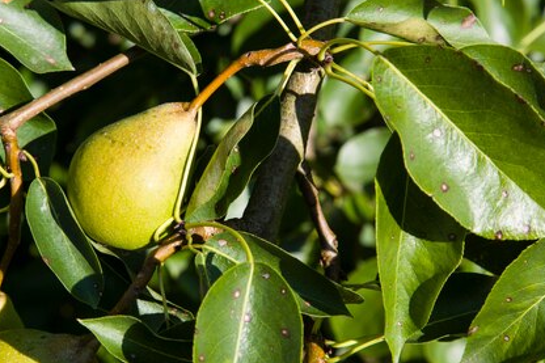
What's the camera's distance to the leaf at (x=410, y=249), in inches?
23.3

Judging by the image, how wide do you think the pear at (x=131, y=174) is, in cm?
4.1

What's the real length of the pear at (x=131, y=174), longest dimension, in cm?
6.1

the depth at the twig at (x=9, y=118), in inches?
25.2

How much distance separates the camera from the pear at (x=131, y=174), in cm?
59.3

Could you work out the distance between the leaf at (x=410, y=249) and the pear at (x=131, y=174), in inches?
4.3

